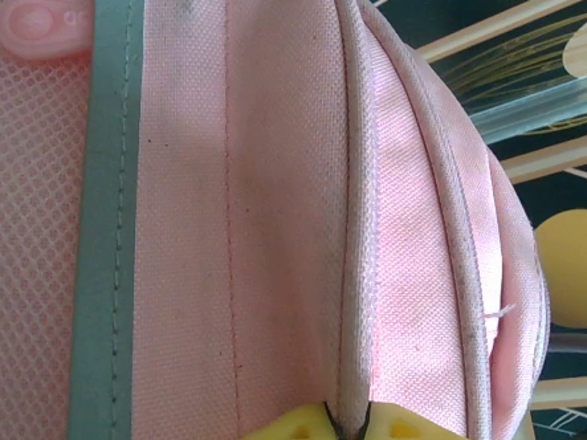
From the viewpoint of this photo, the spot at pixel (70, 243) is 0.100m away.
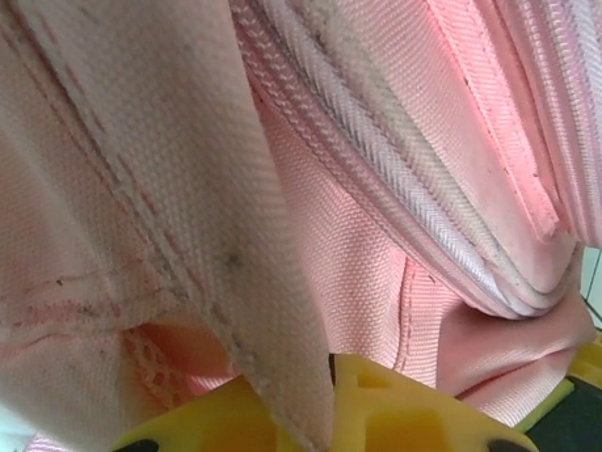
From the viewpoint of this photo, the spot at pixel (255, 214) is 0.071m away.
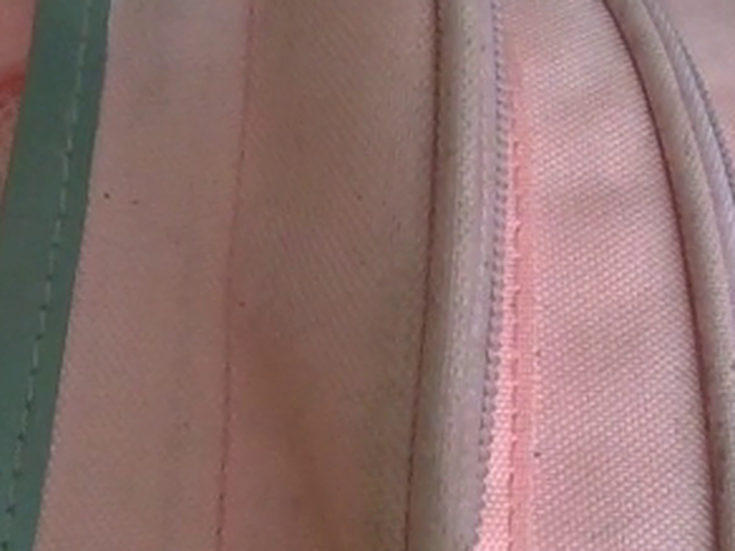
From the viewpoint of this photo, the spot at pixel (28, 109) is 0.112m away.
